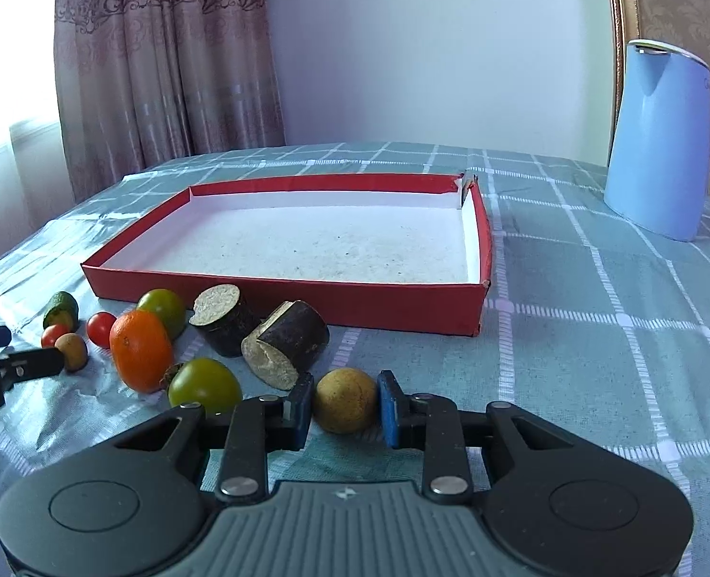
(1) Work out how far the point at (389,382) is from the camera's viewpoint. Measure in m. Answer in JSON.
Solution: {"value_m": 0.117}
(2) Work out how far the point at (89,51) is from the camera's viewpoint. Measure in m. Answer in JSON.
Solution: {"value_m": 0.661}
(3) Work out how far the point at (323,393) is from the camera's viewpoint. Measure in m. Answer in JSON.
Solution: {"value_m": 0.126}
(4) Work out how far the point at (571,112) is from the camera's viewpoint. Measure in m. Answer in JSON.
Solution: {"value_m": 0.798}
